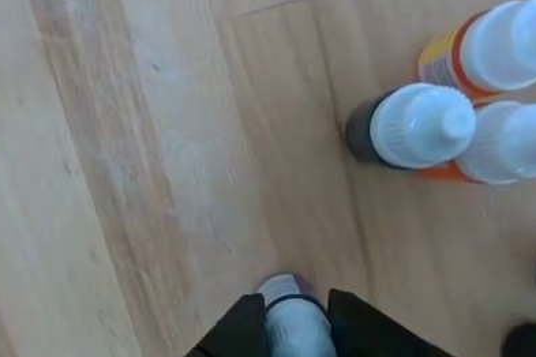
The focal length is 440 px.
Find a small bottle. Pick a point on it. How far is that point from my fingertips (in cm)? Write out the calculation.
Where the fingertips would meet: pixel (292, 304), depth ≈ 11.0 cm
Small bottle: pixel (518, 40), depth ≈ 8.1 cm
Forward = object depth − fingertip depth = 8.1 − 11.0 = -2.9 cm
Right of the fingertips ≈ 3.9 cm
Down from the fingertips ≈ -5.4 cm
Distance = √(forward² + right² + down²) = √((-2.9)² + 3.9² + (-5.4)²) = 7.3 cm
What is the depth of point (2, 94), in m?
0.12
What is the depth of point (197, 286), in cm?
13.0
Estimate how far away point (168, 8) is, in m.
0.12
